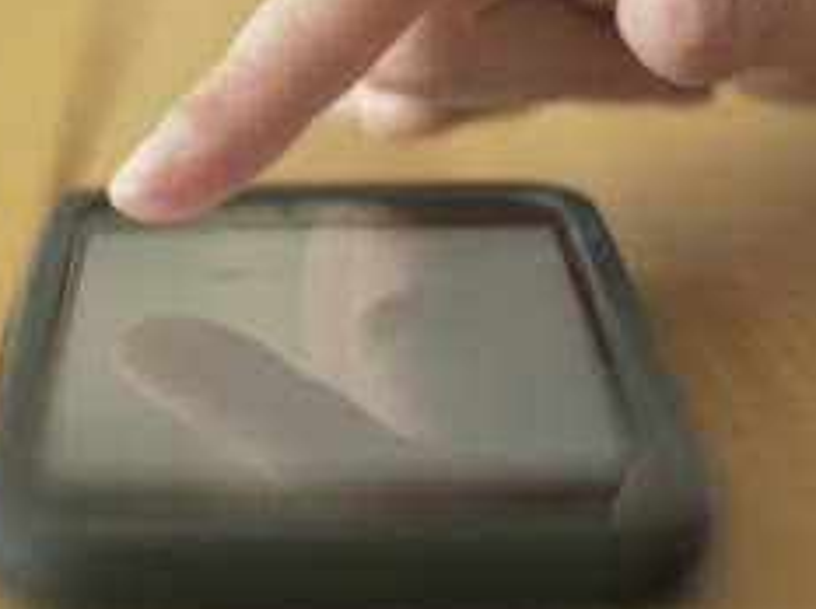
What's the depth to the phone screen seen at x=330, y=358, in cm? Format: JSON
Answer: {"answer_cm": 24.3}
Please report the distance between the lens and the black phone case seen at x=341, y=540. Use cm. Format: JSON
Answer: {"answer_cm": 20.3}
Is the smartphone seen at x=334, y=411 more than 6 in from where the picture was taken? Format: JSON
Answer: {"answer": true}
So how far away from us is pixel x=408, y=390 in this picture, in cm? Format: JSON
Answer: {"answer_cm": 23.5}
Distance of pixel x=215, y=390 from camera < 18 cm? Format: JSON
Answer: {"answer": false}
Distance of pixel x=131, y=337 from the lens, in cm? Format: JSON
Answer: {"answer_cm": 24.7}
